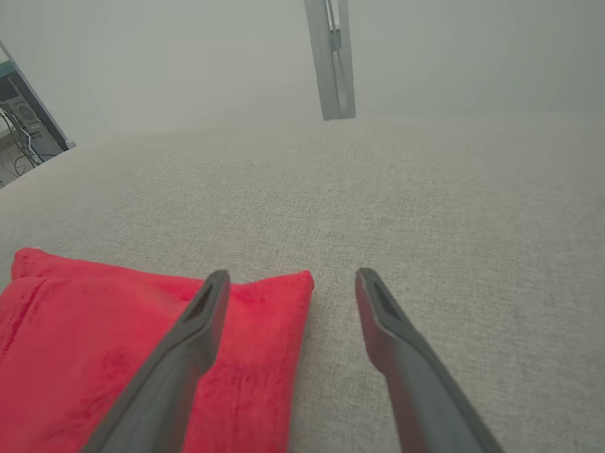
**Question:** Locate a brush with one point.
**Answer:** I don't see any brush in this image.

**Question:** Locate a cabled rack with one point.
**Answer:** [2, 94]

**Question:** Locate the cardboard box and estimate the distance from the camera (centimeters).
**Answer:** There isn't a cardboard box in this view.

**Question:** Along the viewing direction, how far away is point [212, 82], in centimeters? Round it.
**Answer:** Point [212, 82] sits about 75 centimetres away.

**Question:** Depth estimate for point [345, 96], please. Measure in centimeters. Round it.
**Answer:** Depth: 67 centimetres.

